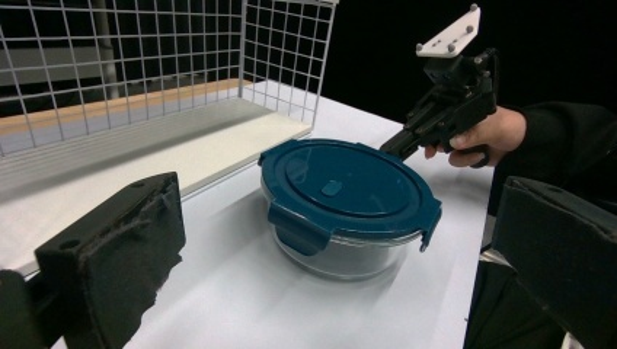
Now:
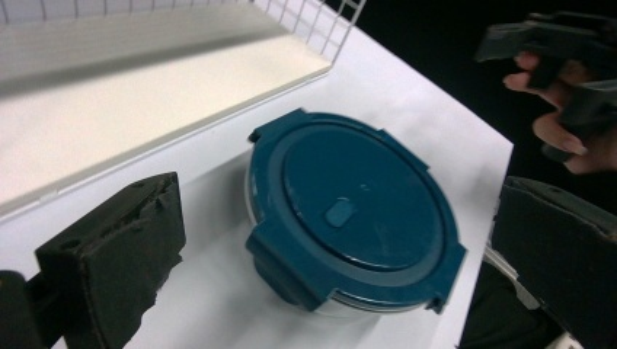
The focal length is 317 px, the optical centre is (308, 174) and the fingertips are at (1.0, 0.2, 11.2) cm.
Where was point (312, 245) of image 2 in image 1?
[315, 207]
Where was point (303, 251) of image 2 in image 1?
[307, 211]
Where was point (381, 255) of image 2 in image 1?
[371, 208]
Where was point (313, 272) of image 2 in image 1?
[318, 220]
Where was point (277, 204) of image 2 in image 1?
[284, 189]
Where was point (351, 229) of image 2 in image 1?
[342, 196]
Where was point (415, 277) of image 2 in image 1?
[401, 218]
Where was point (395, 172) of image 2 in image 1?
[372, 163]
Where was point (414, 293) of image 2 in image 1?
[402, 226]
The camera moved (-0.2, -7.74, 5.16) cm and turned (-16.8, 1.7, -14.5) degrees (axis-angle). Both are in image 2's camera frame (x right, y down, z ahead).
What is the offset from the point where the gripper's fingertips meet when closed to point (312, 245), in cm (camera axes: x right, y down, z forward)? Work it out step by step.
In image 1: (315, 207)
Lens distortion: small
Corrected for the turn = (315, 207) rotated by (16.8, -1.7, 14.5) degrees = (309, 114)
Parallax in y = 114 - 245 = -131 px
Pixels from centre = 114 - 174 = -60 px
Depth = (focal length · move down - pixels from centre · move ahead) / parallax = (317 · (-7.74) - (-60) · 5.16) / (-131) = (-2453.58 - (-309.6)) / (-131) = -2143.98 / (-131) = 16.4 cm
Right of the camera = (x - centre x) · depth / focal length = (312 - 308) · 16.4 / 317 = 0.2 cm
Down from the camera = (y - centre y) · depth / focal length = (245 - 174) · 16.4 / 317 = 3.7 cm
From the fingertips = (right, down, depth) - fingertips = (0.2, 3.7, 16.4) - (1.0, 0.2, 11.2) = (-0.8, 3.5, 5.2) cm
Between the fingers? no
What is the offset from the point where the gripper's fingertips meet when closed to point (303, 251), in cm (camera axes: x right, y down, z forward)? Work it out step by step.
In image 1: (307, 211)
Lens distortion: small
Corrected for the turn = (307, 211) rotated by (16.8, -1.7, 14.5) degrees = (300, 116)
Parallax in y = 116 - 251 = -135 px
Pixels from centre = 116 - 174 = -58 px
Depth = (focal length · move down - pixels from centre · move ahead) / parallax = (317 · (-7.74) - (-58) · 5.16) / (-135) = (-2453.58 - (-299.28)) / (-135) = -2154.3 / (-135) = 16.0 cm
Right of the camera = (x - centre x) · depth / focal length = (303 - 308) · 16.0 / 317 = -0.3 cm
Down from the camera = (y - centre y) · depth / focal length = (251 - 174) · 16.0 / 317 = 3.9 cm
From the fingertips = (right, down, depth) - fingertips = (-0.3, 3.9, 16.0) - (1.0, 0.2, 11.2) = (-1.3, 3.7, 4.8) cm
Between the fingers? no
